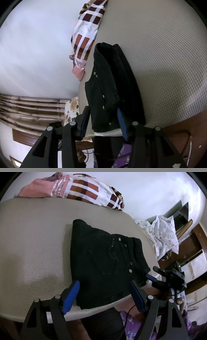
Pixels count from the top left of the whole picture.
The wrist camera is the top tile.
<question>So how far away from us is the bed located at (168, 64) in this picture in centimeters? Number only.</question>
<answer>8.7</answer>
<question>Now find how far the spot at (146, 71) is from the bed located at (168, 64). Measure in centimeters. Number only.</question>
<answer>4.6</answer>
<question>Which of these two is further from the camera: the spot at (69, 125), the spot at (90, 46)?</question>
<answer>spot at (90, 46)</answer>
